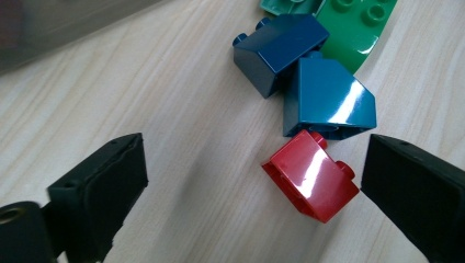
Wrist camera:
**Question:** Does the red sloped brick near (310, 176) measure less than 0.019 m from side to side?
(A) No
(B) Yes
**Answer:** A

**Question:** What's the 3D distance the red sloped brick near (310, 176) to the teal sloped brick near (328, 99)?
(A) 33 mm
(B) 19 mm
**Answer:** A

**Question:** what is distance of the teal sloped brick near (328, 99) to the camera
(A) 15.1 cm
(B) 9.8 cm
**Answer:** B

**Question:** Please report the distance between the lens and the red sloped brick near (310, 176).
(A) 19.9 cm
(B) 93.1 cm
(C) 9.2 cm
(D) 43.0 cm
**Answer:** C

